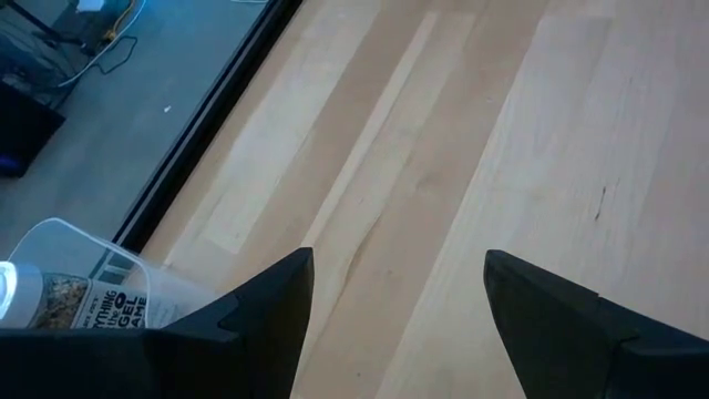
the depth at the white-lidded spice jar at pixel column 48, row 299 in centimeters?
It's about 19.1 cm away.

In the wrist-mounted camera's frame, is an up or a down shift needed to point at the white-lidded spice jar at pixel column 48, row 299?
I'd say down.

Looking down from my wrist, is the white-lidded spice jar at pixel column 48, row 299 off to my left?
Yes.

